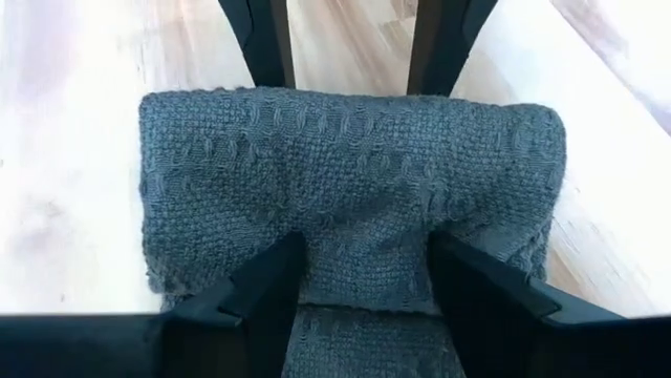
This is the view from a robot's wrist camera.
Q: What is the depth value of the surface at column 151, row 51?
A. 16.8 cm
B. 37.0 cm
A: A.
Q: Quick check: how far is the surface at column 98, row 89 from the surface at column 276, row 300?
A. 4.5 cm
B. 27.5 cm
C. 8.2 cm
D. 15.1 cm
A: D.
Q: Which lies at a shorter distance from the camera: the surface at column 135, row 230 or the surface at column 179, row 96?
A. the surface at column 135, row 230
B. the surface at column 179, row 96
A: B.
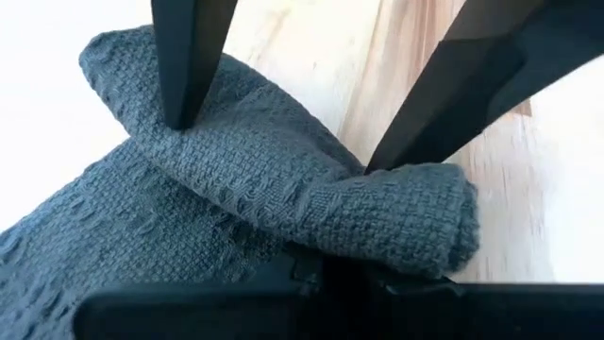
Q: What is the depth value of the surface at column 507, row 157?
A. 15.1 cm
B. 9.0 cm
A: A.
Q: Quick check: how far is the surface at column 507, row 157 from the surface at column 325, row 116?
A. 9.3 cm
B. 17.3 cm
A: A.
Q: Which lies at a shorter distance from the camera: the surface at column 573, row 187 or the surface at column 158, row 75?
A. the surface at column 573, row 187
B. the surface at column 158, row 75
A: B.
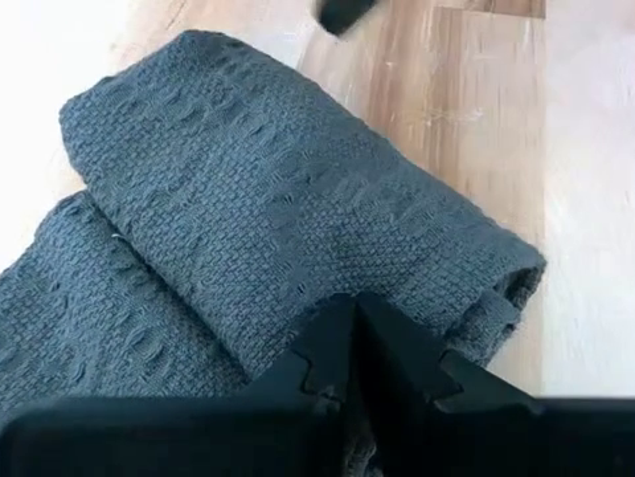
Q: What is the depth value of the surface at column 125, row 125?
A. 13.3 cm
B. 25.7 cm
A: A.
Q: Quick check: how far is the surface at column 125, row 125 from the surface at column 491, row 416?
A. 30.5 cm
B. 13.0 cm
C. 19.9 cm
A: B.
Q: Which lies at a shorter distance from the camera: the surface at column 214, row 56 or the surface at column 113, row 338?
A. the surface at column 214, row 56
B. the surface at column 113, row 338
A: B.
